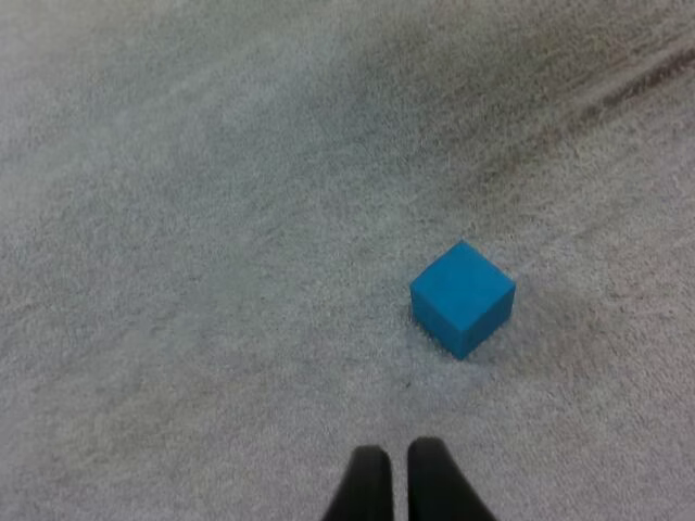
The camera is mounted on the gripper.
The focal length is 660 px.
How far does point [23, 297] lie from the point of view of this shot? Answer in a sentence.
Point [23, 297] lies at roughly 36.4 centimeters from the camera.
Along the camera's depth axis, how much farther is point [134, 130] than point [303, 477]? Answer in a sentence.
How much farther point [134, 130] is than point [303, 477] from the camera: 11.8 centimeters.
From where the camera stands, is point [55, 18] or point [576, 165] closer? Answer in a sentence.
When point [55, 18] and point [576, 165] are compared by distance to the camera, the closer is point [576, 165].
Estimate depth: point [300, 458]. Answer in a sentence.
The distance from the camera to point [300, 458] is 30.5 centimeters.
In this image, is point [535, 92] over 70 centimeters away from the camera? Yes or no?
No
